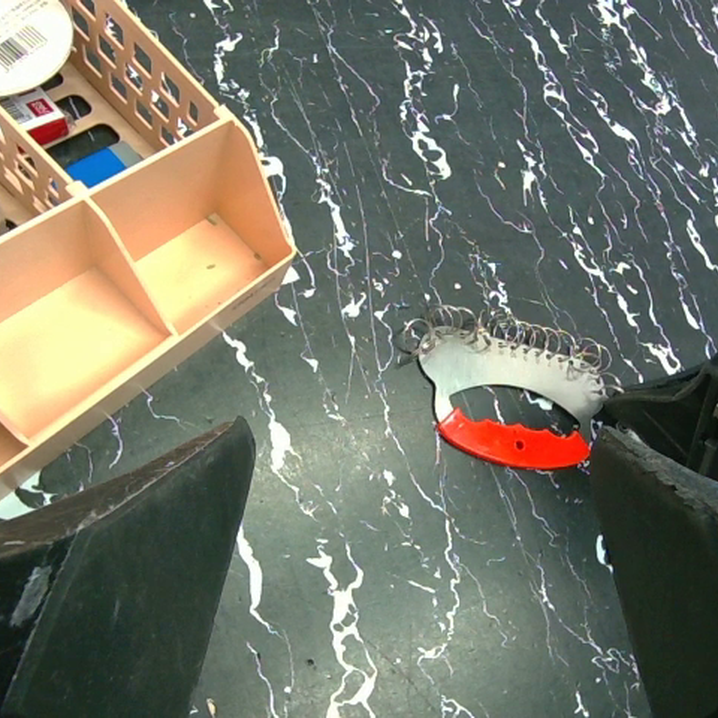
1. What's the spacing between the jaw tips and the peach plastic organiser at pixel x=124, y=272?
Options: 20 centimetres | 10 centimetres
20 centimetres
